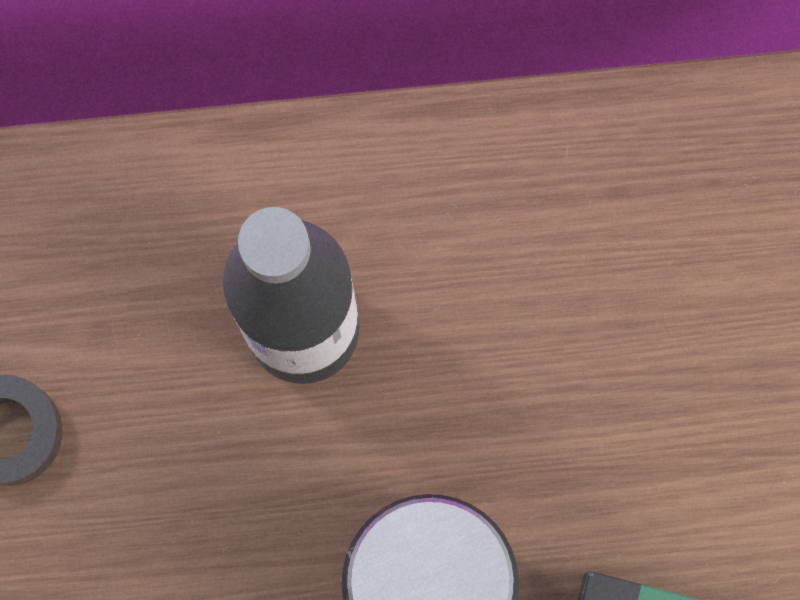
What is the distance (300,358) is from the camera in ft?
3.398

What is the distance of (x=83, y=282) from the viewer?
1136 mm

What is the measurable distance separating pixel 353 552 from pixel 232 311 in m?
0.125

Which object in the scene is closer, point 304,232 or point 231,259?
point 304,232

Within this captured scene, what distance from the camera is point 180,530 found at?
43.82 inches

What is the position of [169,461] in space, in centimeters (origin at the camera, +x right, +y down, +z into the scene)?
(-12.1, 8.5, 111.9)

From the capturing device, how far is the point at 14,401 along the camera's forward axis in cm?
111.7

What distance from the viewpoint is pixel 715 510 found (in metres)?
1.112

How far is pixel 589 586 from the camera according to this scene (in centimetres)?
106.6

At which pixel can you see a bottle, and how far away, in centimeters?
[292, 296], 95.0 centimeters

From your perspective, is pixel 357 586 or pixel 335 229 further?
pixel 335 229

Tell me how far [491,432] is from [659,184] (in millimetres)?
162

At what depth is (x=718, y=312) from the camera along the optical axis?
1.130 m

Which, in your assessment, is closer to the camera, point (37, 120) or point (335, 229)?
point (335, 229)

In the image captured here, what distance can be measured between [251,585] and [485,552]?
0.574 ft

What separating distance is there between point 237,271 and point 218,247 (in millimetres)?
171

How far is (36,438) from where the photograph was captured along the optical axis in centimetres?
110.3

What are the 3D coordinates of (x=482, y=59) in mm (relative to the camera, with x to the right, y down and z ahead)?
(58, -170, 1497)
